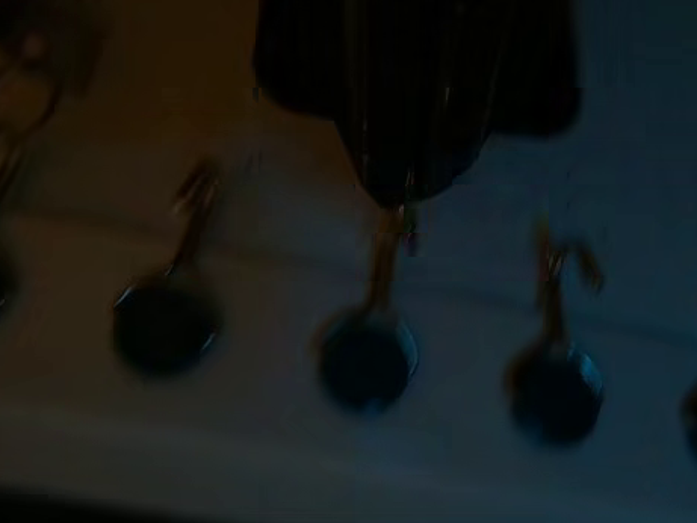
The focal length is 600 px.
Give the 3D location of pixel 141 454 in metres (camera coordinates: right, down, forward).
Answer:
(-0.042, 0.039, 0.120)

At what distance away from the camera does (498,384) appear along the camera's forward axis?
0.129 meters

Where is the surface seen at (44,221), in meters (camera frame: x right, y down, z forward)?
(-0.064, -0.008, 0.126)

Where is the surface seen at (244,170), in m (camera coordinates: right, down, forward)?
(-0.023, -0.020, 0.134)

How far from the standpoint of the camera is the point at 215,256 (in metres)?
0.129

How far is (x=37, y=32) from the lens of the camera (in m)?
0.132

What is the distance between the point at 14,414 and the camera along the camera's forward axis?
120mm

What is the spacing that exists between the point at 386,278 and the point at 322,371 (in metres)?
0.024

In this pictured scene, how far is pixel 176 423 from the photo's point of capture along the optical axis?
122 mm

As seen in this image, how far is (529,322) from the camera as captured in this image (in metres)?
0.133

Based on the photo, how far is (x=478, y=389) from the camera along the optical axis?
128mm

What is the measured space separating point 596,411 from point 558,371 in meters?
0.012

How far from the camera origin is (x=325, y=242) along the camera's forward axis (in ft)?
0.433

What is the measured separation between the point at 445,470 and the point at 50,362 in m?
0.084

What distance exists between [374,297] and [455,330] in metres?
0.019

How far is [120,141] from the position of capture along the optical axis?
132 millimetres

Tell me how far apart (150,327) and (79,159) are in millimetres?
40
